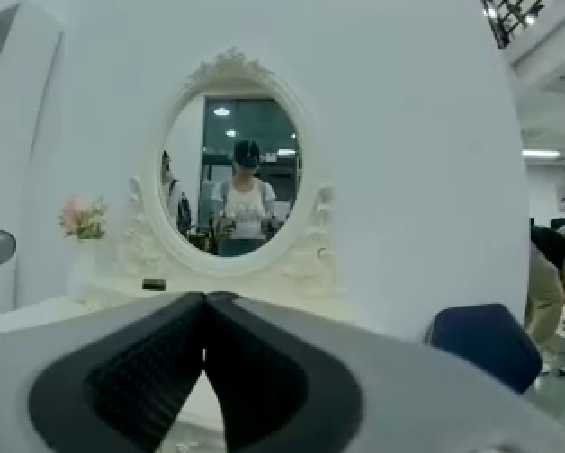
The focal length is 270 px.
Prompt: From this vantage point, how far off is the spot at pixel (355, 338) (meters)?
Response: About 0.09 m

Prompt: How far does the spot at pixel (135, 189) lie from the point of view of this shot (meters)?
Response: About 0.77 m

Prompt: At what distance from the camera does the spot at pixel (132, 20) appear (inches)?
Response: About 31 in

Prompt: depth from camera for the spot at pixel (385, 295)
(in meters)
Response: About 0.85 m

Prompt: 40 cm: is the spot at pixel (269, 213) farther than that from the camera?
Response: Yes

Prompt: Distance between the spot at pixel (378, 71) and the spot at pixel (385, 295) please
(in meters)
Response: About 0.71 m

